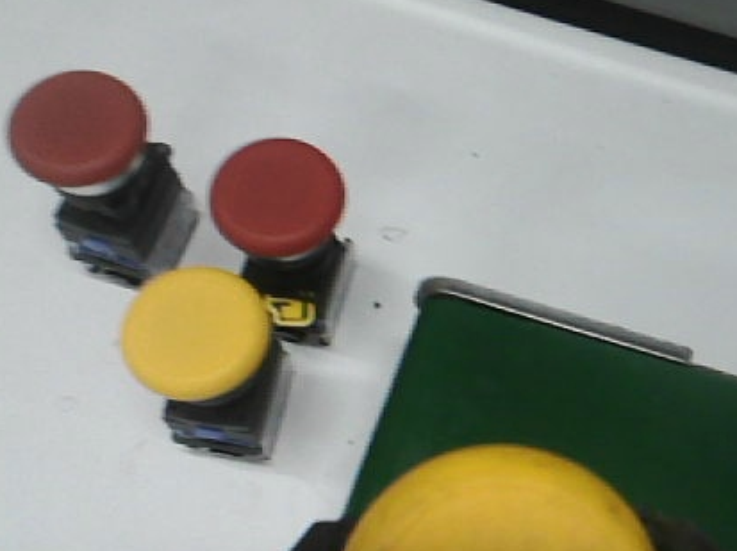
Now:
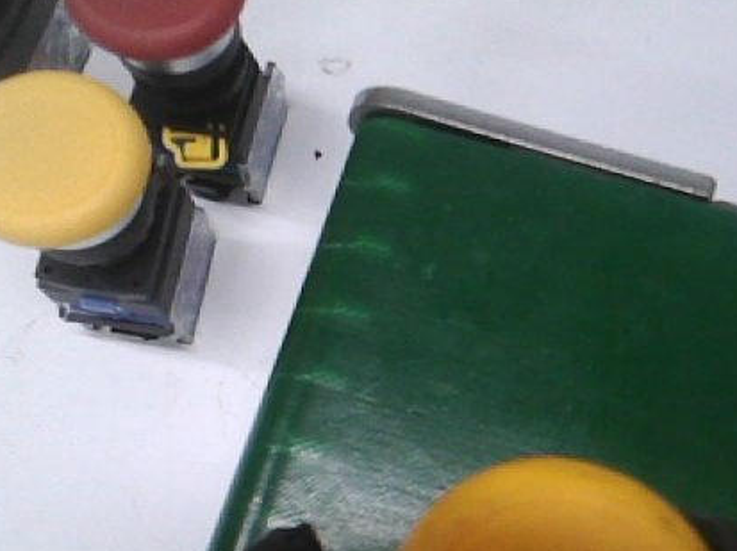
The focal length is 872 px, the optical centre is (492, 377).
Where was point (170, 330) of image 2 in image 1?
[258, 451]
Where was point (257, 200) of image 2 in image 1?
[328, 343]
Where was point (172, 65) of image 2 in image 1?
[282, 258]
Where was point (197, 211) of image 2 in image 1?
[284, 355]
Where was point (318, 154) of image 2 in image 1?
[377, 305]
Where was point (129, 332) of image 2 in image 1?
[223, 451]
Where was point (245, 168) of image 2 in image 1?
[324, 322]
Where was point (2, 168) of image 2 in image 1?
[161, 339]
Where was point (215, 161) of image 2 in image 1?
[304, 320]
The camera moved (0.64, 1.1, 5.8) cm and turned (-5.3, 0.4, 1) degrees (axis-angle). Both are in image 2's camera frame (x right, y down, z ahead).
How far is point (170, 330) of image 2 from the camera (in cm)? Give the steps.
In image 1: (258, 451)
Lens distortion: small
Corrected for the turn = (258, 451) rotated by (5.3, -0.4, -1) degrees = (253, 374)
Parallax in x = 253 − 170 = 83 px
Pixels from centre = 253 − 492 = -239 px
Depth = (focal length × move right − pixels from centre × move ahead) ÷ parallax = (872 × 0.64 − (-239) × 5.8) ÷ 83 = (558.08 − (-1386.2)) ÷ 83 = 1944.28 ÷ 83 = 23.4 cm
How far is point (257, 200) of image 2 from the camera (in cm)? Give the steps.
In image 1: (328, 343)
Lens distortion: small
Corrected for the turn = (328, 343) rotated by (5.3, -0.4, -1) degrees = (319, 265)
Parallax in y = 265 − 200 = 65 px
Pixels from centre = 265 − 377 = -112 px
Depth = (focal length × move down − pixels from centre × move ahead) ÷ parallax = (872 × 1.1 − (-112) × 5.8) ÷ 65 = (959.2 − (-649.6)) ÷ 65 = 1608.8 ÷ 65 = 24.8 cm
